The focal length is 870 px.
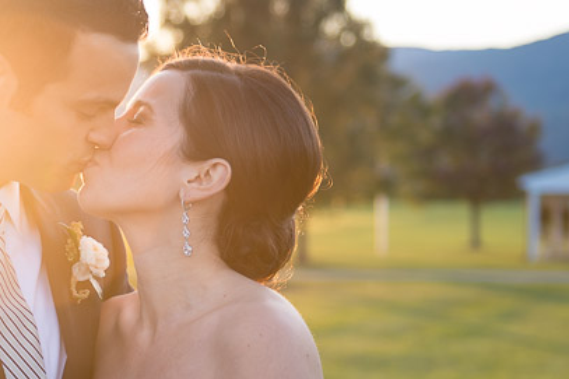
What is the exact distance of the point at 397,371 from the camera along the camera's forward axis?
1305 centimetres

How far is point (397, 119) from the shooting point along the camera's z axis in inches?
1599

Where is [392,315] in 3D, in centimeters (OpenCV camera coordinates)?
(246, 288, 1980)

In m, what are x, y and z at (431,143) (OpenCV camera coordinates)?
(8.36, -2.59, 50.22)

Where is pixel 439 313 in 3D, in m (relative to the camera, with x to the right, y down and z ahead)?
(3.56, 2.87, 19.96)

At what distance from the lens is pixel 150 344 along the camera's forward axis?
265 centimetres

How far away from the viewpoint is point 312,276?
3101 cm

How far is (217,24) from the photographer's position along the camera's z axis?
34070 millimetres

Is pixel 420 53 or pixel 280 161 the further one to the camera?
pixel 420 53

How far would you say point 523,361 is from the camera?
45.2ft

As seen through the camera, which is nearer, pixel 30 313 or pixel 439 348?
pixel 30 313

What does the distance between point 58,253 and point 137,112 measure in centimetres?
53

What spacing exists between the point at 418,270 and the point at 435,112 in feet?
59.8

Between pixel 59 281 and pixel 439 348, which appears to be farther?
pixel 439 348

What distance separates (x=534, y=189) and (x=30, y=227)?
38418 mm

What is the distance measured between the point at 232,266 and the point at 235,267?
0.03 feet

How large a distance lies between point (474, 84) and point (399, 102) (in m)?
11.5

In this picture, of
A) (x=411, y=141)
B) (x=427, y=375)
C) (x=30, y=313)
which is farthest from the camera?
(x=411, y=141)

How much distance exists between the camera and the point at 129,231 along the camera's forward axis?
2797mm

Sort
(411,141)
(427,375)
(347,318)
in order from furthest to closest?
(411,141), (347,318), (427,375)

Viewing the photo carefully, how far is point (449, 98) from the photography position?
5110 centimetres

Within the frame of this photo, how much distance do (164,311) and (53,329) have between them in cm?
35

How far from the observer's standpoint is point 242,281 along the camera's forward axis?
2704 millimetres
